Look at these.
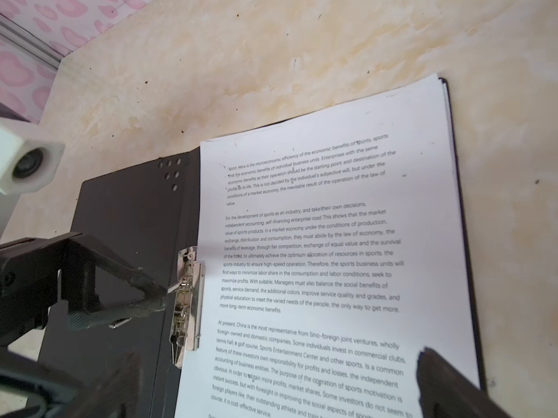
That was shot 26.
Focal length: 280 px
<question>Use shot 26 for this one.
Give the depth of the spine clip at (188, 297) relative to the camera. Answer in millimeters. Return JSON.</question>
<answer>{"answer_mm": 250}</answer>
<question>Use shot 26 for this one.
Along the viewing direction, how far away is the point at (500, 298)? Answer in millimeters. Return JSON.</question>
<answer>{"answer_mm": 152}</answer>
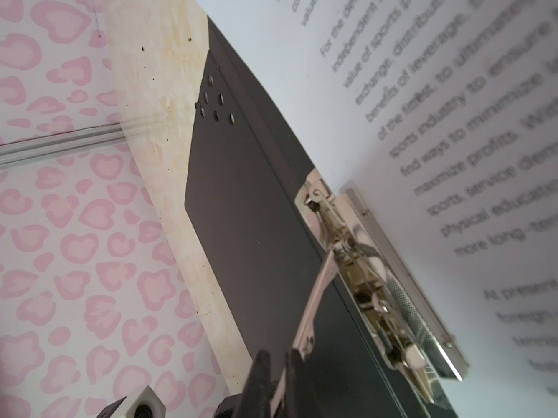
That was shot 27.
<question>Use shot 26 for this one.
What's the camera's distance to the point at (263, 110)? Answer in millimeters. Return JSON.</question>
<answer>{"answer_mm": 278}</answer>
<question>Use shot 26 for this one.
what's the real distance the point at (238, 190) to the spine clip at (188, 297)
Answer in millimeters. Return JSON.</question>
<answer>{"answer_mm": 100}</answer>
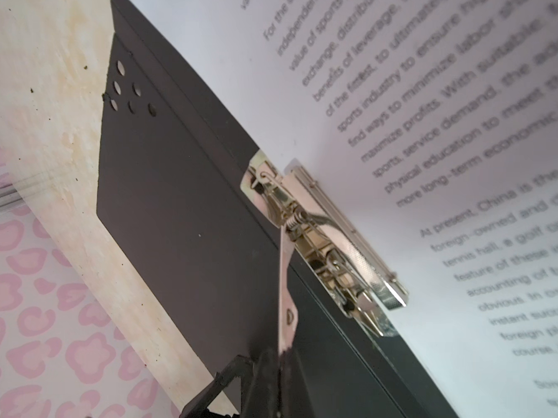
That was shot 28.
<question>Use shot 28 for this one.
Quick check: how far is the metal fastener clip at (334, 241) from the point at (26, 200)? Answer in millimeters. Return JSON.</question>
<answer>{"answer_mm": 684}</answer>
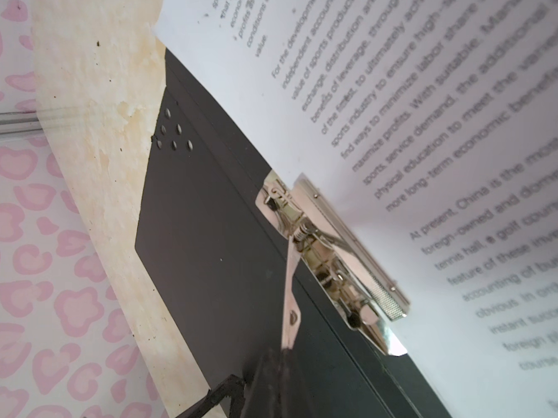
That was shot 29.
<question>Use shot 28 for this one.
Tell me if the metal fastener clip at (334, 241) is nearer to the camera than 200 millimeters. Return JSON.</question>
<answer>{"answer": true}</answer>
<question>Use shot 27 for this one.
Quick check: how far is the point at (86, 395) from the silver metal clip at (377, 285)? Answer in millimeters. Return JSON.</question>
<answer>{"answer_mm": 697}</answer>
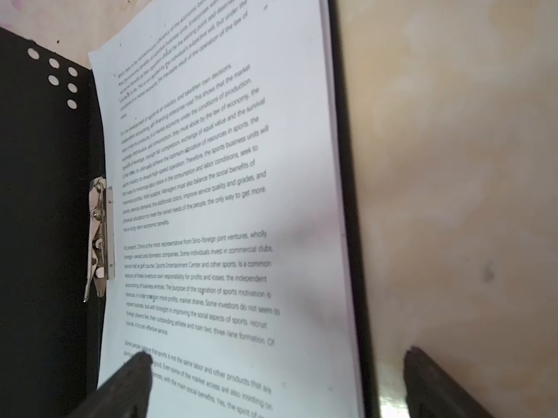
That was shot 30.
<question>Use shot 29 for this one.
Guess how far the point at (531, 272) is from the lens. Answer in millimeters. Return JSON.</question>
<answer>{"answer_mm": 83}</answer>
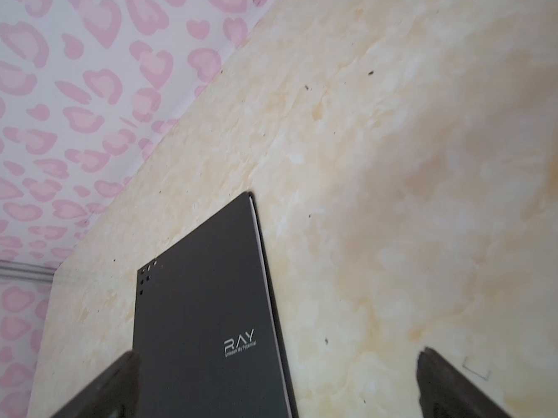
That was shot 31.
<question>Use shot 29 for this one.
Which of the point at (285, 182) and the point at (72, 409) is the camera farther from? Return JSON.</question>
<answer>{"answer": "point at (72, 409)"}</answer>
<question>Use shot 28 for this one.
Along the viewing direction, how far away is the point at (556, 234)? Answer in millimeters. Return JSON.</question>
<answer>{"answer_mm": 78}</answer>
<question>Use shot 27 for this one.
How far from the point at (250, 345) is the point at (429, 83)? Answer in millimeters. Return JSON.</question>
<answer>{"answer_mm": 306}</answer>
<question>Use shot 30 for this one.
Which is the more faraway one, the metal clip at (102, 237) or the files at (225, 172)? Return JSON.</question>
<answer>{"answer": "metal clip"}</answer>
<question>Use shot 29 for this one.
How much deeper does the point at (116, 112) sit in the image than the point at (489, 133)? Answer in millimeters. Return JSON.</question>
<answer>{"answer_mm": 194}</answer>
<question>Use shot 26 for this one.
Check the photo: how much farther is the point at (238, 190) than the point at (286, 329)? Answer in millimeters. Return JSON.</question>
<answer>{"answer_mm": 54}</answer>
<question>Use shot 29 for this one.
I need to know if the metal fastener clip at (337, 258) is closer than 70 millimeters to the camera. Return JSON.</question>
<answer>{"answer": false}</answer>
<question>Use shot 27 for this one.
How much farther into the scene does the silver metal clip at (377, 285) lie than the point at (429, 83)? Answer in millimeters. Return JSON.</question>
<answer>{"answer_mm": 37}</answer>
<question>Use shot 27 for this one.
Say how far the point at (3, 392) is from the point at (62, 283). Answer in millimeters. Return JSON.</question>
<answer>{"answer_mm": 192}</answer>
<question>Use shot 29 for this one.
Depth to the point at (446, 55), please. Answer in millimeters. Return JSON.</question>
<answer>{"answer_mm": 82}</answer>
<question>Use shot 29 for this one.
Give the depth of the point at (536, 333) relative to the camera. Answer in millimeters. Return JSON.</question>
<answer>{"answer_mm": 87}</answer>
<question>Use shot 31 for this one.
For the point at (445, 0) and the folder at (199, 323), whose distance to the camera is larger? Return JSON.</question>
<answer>{"answer": "folder at (199, 323)"}</answer>
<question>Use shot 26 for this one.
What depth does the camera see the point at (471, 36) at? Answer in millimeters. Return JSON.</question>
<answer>{"answer_mm": 196}</answer>
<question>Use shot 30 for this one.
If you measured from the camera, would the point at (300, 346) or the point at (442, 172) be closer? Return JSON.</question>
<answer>{"answer": "point at (442, 172)"}</answer>
